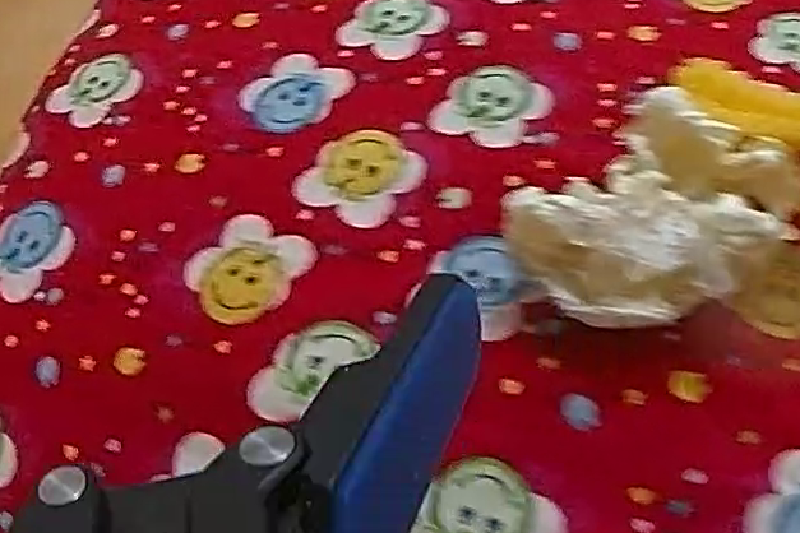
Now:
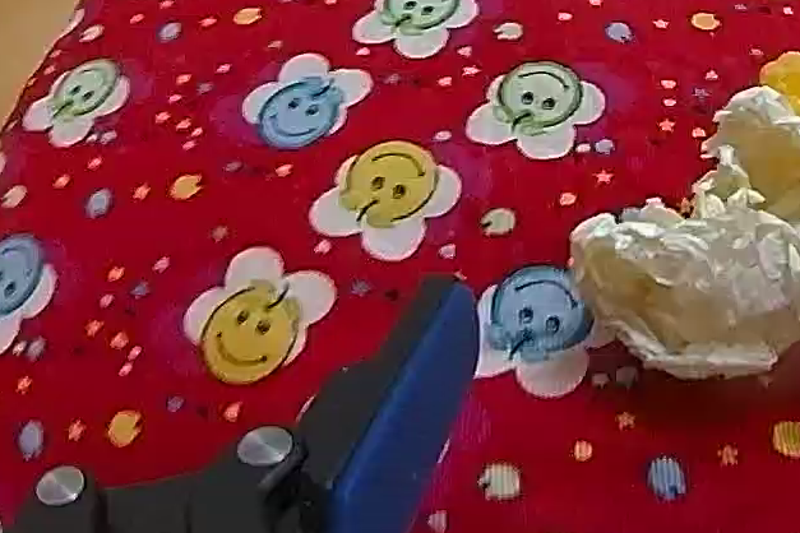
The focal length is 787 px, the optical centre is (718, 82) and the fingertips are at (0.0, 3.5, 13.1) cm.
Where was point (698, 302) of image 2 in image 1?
[606, 262]
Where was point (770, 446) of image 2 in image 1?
[669, 391]
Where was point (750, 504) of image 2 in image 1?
[651, 439]
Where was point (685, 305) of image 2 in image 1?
[596, 264]
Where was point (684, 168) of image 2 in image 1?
[607, 155]
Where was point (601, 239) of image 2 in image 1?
[529, 206]
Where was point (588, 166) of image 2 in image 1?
[533, 154]
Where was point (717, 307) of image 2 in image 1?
[622, 266]
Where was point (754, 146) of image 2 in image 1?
[662, 135]
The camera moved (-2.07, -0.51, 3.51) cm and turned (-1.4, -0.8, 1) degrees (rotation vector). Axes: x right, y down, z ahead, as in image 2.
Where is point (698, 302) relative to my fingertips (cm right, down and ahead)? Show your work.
Match in image 1: (606, 262)
Lens distortion: small
Corrected for the turn = (606, 262) rotated by (1.4, 0.8, -1) degrees = (621, 243)
Parallax in x = 621 - 698 = -77 px
Pixels from centre = 621 - 718 = -97 px
Depth = (focal length * move right - pixels from centre * move ahead) / parallax = (787 * (-2.07) - (-97) * 3.51) / (-77) = (-1629.09 - (-340.47)) / (-77) = -1288.62 / (-77) = 16.7 cm
Right of the camera = (x - centre x) * depth / focal length = (698 - 718) * 16.7 / 787 = -0.4 cm
Down from the camera = (y - centre y) * depth / focal length = (302 - 82) * 16.7 / 787 = 4.7 cm
Offset = (right, down, depth) - fingertips = (-0.4, 4.7, 16.7) - (0.0, 3.5, 13.1) = (-0.4, 1.2, 3.6) cm
Between the fingers? no
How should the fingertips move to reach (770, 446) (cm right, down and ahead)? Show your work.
Match in image 1: (669, 391)
Lens distortion: too large to triangulate
Depth by eye: about 16.6 cm
Right of the camera: about 1.2 cm
Down from the camera: about 8.4 cm
Offset = (right, down, depth) - fingertips = (1.2, 8.4, 16.6) - (0.0, 3.5, 13.1) = (1.2, 4.9, 3.5) cm
Between the fingers? no
